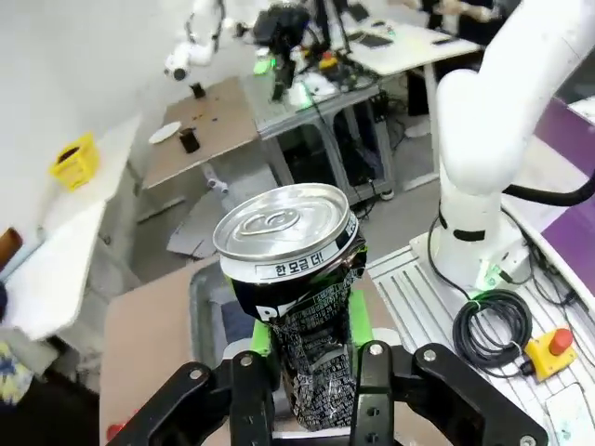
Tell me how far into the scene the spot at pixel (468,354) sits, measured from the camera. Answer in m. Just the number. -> 0.52
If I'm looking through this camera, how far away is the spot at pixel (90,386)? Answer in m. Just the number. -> 1.54
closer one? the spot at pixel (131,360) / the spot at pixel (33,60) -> spot at pixel (131,360)
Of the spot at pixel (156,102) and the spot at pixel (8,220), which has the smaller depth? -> spot at pixel (8,220)
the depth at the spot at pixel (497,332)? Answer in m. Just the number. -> 0.53
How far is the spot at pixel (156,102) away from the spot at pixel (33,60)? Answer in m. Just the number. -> 1.22
